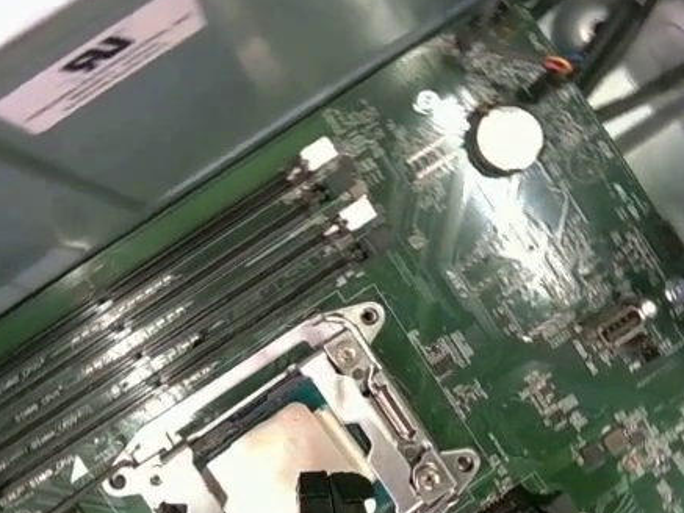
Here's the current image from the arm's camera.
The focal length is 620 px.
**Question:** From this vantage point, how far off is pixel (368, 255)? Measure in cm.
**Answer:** 19.5 cm

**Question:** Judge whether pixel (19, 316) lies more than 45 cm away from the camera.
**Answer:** no

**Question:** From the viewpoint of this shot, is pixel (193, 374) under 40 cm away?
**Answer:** yes

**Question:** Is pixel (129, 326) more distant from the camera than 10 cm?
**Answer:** yes

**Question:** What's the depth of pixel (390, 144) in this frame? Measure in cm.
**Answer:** 19.8 cm

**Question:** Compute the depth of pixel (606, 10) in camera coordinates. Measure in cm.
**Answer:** 21.9 cm

